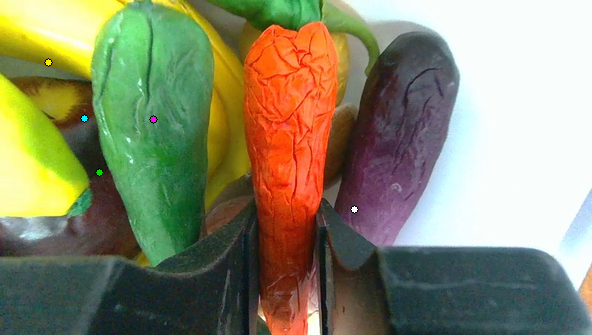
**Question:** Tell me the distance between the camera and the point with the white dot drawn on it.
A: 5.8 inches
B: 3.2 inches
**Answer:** A: 5.8 inches

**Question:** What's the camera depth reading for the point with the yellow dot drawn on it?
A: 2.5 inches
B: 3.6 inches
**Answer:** B: 3.6 inches

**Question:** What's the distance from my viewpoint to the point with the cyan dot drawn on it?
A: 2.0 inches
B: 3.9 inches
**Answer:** B: 3.9 inches

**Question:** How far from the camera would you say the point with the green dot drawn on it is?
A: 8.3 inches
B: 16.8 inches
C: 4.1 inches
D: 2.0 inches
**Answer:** C: 4.1 inches

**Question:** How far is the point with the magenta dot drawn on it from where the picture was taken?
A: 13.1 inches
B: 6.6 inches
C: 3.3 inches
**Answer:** C: 3.3 inches

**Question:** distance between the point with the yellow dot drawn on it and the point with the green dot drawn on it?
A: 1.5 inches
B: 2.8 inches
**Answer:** A: 1.5 inches

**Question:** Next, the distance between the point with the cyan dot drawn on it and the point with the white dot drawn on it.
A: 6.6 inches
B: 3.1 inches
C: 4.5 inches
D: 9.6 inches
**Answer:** C: 4.5 inches

